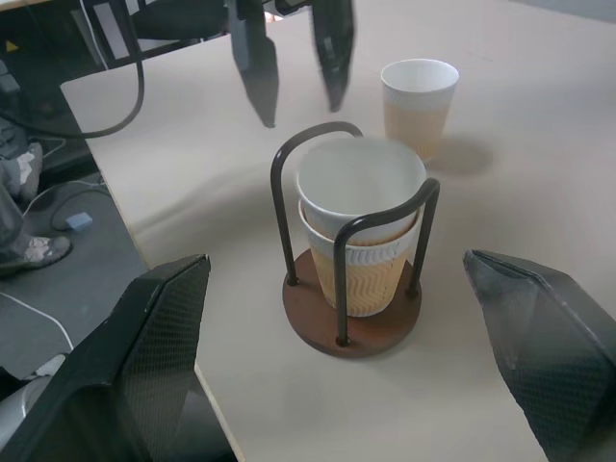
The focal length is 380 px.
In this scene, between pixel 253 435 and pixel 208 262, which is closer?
pixel 208 262

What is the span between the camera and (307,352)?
0.266 metres

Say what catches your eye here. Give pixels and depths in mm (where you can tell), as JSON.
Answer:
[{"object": "wire cup holder", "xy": [351, 326]}, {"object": "loose paper cup", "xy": [418, 104], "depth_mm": 350}]

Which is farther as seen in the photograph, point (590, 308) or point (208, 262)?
point (208, 262)

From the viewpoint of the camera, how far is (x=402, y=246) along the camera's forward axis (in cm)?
21.7

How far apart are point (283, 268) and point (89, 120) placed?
1.256ft

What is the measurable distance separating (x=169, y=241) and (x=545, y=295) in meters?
0.329

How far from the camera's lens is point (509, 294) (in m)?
0.081

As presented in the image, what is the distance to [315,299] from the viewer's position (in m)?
0.287

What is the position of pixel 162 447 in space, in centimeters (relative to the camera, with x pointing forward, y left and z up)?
(6.8, 2.6, -3.9)

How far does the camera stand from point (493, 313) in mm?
88

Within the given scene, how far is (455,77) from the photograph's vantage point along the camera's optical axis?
0.354 meters

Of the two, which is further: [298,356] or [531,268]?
[298,356]

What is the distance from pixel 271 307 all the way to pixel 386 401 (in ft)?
0.346

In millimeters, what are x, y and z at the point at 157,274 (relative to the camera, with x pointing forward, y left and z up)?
(78, 30, -9)

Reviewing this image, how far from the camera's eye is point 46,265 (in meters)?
1.368

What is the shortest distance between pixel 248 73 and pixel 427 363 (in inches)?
8.43

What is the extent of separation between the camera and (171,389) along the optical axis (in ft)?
0.239
